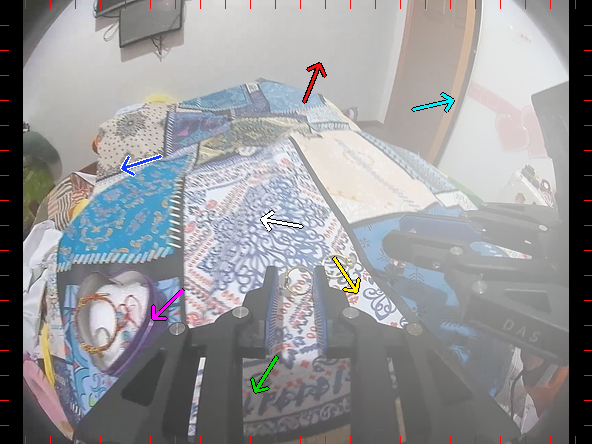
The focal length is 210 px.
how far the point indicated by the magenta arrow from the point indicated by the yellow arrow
15.6 centimetres.
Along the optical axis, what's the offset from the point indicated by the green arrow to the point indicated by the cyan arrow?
67.8 centimetres.
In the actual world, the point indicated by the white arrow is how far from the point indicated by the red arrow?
166.0 centimetres.
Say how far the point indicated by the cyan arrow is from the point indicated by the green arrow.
132.2 centimetres.
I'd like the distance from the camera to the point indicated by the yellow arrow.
13.5 centimetres.
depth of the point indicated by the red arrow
129.9 centimetres.
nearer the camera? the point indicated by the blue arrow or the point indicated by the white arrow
The point indicated by the white arrow.
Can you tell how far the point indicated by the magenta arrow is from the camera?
12.3 centimetres.
